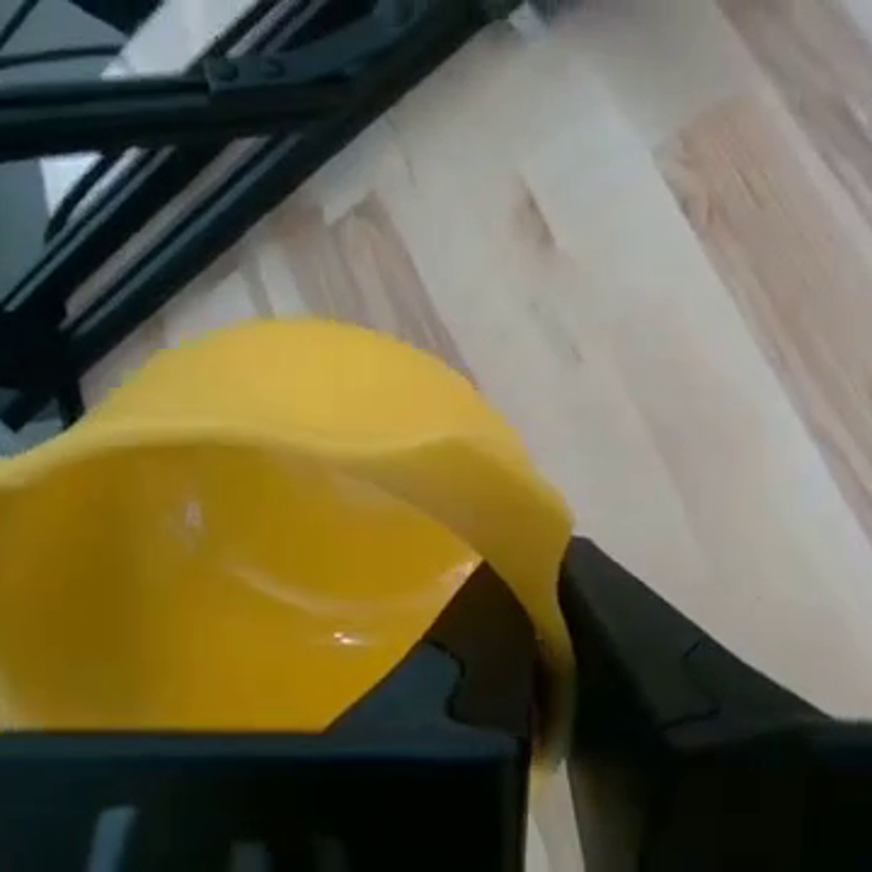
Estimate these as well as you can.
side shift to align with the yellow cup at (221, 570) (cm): left 4.8
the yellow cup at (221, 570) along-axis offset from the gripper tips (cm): 1.1
